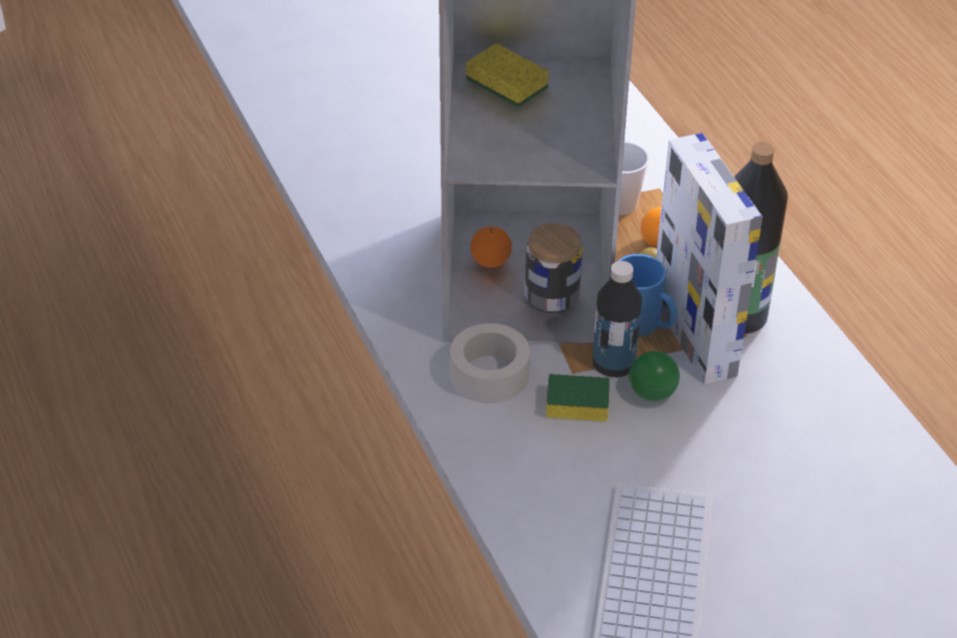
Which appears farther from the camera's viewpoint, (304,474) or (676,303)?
(304,474)

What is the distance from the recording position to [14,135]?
12.727 ft

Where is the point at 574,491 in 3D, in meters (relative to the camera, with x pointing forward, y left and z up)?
(2.346, -0.130, -0.233)

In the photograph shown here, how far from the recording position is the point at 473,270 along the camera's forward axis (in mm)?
2655

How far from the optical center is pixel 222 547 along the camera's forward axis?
3040mm

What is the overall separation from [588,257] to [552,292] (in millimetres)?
147

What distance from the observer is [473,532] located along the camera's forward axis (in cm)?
231.5

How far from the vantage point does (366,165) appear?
9.343 ft

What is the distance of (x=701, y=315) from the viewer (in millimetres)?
2442

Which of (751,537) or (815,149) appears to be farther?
(815,149)

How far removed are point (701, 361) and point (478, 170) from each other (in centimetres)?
42.9

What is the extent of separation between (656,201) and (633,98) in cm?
27.8

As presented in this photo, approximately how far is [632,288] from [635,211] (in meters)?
0.380

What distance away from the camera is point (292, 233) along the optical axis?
364.3 centimetres

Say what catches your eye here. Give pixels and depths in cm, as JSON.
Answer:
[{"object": "box", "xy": [707, 255], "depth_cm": 237.1}, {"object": "bottle", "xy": [617, 323], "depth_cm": 242.7}]

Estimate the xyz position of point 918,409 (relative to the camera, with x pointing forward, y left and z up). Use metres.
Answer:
(3.290, -0.831, -0.170)

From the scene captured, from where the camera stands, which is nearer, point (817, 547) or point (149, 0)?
point (817, 547)

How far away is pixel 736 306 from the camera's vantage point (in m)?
2.399
